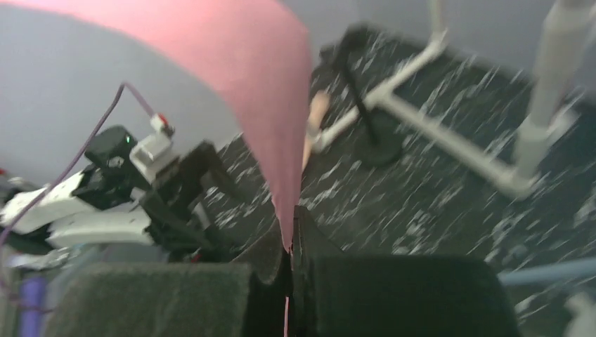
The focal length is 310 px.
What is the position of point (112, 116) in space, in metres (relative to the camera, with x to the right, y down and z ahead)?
(-0.483, -0.144, 0.783)

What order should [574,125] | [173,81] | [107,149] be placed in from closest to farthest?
[107,149] → [574,125] → [173,81]

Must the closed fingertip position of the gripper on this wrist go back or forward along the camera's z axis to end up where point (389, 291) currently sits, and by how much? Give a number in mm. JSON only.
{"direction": "back", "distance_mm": 118}

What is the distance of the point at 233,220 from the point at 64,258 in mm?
642

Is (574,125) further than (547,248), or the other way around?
(574,125)

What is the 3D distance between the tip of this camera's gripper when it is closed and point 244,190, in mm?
652

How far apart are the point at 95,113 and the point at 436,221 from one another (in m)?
0.822

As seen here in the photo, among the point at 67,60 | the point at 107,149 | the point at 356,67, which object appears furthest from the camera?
the point at 356,67

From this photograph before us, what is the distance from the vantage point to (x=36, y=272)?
0.969 m

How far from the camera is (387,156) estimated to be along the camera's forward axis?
0.646m

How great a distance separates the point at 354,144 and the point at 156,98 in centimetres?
53.9

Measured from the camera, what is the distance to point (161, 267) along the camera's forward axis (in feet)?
0.110

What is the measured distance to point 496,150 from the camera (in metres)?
0.558

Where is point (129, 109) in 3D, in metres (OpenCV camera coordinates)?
(-0.443, -0.164, 0.794)

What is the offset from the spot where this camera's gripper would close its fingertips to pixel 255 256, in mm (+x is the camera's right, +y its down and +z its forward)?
(-10, 4, -66)

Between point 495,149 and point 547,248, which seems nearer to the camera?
point 547,248

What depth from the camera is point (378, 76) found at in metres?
0.803

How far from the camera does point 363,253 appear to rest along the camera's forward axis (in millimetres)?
562

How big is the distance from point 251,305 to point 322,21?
1.005 meters

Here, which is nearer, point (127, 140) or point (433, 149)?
point (127, 140)

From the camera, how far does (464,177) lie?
0.556 metres

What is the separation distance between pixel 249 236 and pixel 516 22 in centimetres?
67.8

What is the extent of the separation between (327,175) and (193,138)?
0.467 meters

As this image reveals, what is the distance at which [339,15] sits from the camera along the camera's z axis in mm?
939

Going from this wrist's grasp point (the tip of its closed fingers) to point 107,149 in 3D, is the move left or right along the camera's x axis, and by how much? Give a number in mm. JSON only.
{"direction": "left", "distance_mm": 277}

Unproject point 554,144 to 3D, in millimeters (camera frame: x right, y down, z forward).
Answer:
(442, -47, 520)

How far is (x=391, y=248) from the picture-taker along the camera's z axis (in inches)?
21.43
